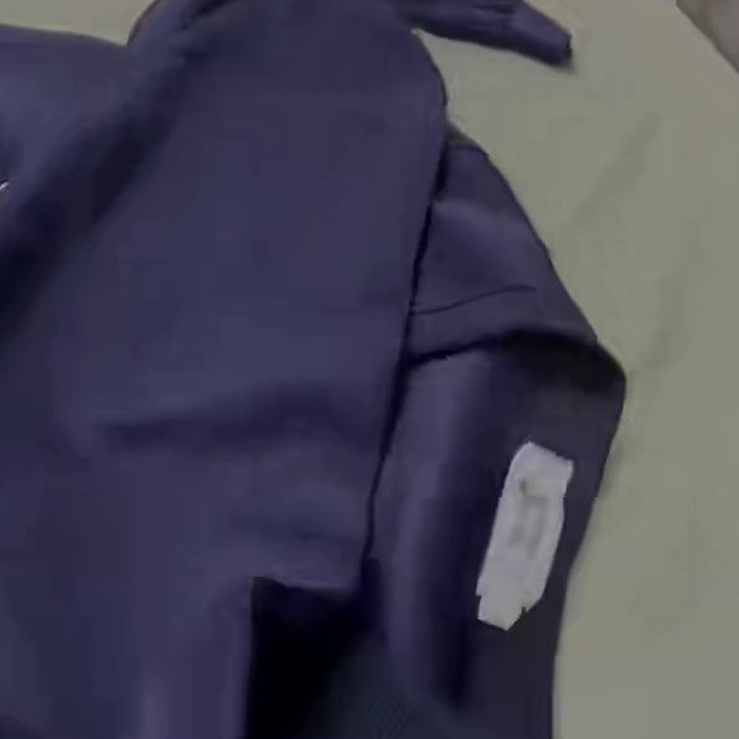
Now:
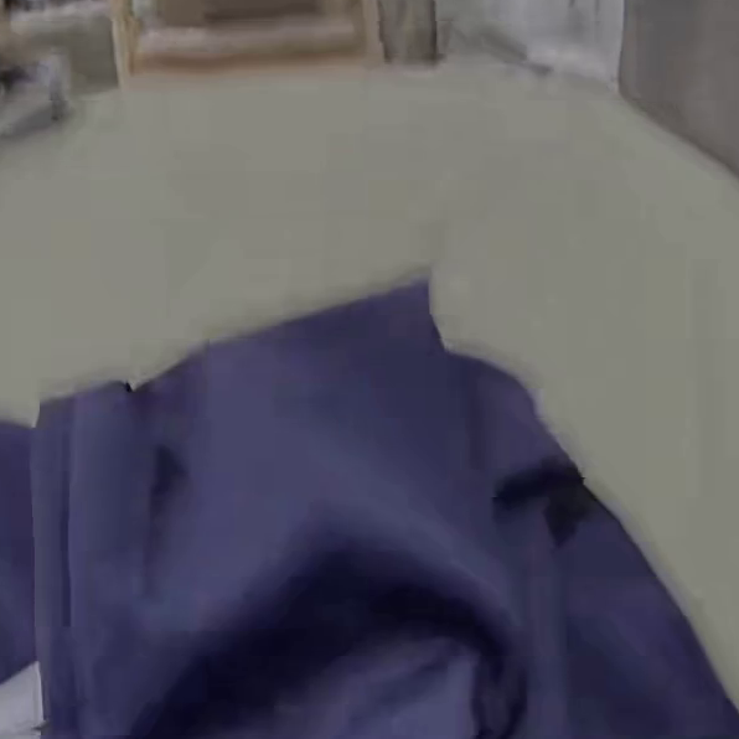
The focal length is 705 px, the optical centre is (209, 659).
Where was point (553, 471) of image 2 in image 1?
[449, 136]
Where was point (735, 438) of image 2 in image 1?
[634, 189]
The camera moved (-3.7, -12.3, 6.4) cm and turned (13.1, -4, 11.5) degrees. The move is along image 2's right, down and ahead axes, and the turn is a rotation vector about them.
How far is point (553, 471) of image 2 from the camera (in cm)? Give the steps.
Same point in image 1: (449, 136)
Lens distortion: too large to triangulate
Depth by eye ≈ 22.1 cm
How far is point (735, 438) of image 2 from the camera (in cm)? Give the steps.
Same point in image 1: (634, 189)
Lens distortion: too large to triangulate
Depth by eye ≈ 24.7 cm
